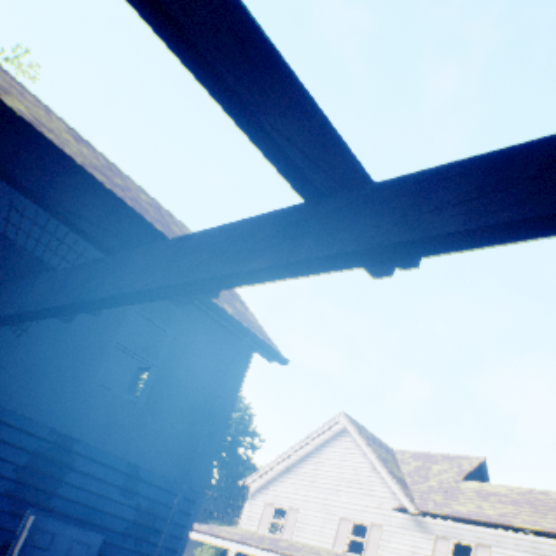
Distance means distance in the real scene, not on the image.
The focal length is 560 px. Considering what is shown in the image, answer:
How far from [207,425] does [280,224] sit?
10225mm

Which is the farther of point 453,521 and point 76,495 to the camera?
point 453,521

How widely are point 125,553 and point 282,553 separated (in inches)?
490

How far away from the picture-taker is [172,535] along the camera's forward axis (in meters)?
10.1

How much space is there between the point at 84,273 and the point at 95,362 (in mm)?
8240

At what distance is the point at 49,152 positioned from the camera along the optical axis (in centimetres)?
165

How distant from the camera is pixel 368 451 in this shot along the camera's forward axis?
25.9 metres

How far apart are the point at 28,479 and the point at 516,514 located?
19.3 m

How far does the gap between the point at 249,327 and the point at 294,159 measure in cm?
1099

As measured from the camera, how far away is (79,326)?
9.45 m

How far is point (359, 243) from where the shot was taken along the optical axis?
1.05 meters

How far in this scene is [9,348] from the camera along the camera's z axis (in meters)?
8.58

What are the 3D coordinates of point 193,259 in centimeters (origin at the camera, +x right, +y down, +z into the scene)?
(-21, -4, 143)

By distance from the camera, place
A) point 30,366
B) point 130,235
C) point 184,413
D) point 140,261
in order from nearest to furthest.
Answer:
point 140,261
point 130,235
point 30,366
point 184,413

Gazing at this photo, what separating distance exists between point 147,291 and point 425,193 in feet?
2.61

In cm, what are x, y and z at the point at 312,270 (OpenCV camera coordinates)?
(7, -1, 116)

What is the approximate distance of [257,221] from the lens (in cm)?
133

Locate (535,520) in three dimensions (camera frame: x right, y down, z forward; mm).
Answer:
(10044, 9386, 20130)

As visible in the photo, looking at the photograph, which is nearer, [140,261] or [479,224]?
[479,224]

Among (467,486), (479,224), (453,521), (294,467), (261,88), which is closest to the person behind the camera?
(479,224)

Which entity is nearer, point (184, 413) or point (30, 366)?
point (30, 366)

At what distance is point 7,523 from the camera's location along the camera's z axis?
8.09 metres

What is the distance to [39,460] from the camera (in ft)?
28.2
